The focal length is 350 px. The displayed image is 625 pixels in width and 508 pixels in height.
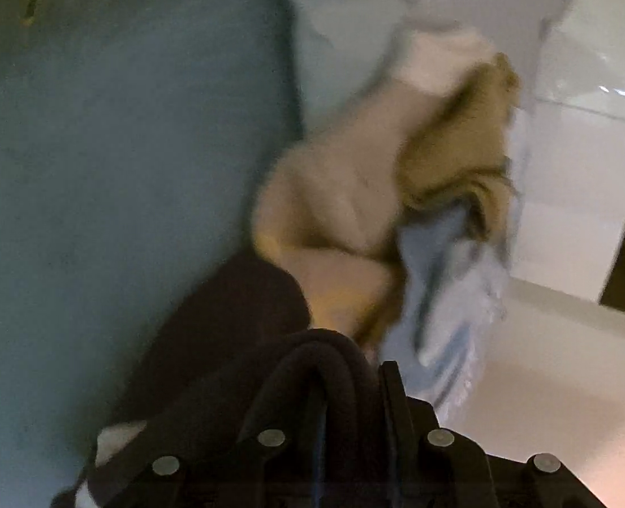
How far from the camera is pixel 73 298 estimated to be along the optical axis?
0.443 feet

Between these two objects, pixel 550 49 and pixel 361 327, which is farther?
pixel 550 49

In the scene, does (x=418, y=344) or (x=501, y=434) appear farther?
(x=501, y=434)

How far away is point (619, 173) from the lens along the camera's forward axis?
1.06 m

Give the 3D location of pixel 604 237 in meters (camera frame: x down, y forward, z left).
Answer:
(-0.105, 1.279, -1.465)

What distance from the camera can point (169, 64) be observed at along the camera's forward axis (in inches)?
5.63

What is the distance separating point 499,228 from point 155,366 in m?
0.26

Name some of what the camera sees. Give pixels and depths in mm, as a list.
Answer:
- teal bedspread (63, 191): 122 mm

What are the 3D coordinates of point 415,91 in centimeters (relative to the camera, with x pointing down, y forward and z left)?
(-9.3, 17.5, -5.6)

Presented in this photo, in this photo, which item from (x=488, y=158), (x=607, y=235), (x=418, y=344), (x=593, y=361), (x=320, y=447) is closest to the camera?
(x=320, y=447)

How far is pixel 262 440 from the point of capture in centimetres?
7.5

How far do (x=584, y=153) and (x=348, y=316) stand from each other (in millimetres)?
1565

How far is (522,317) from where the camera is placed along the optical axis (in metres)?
1.91

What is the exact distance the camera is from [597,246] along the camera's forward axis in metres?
1.33

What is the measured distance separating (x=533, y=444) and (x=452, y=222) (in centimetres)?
230.0

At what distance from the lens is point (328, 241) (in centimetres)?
21.6

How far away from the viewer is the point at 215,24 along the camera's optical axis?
0.15 metres

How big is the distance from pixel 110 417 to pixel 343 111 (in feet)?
0.72
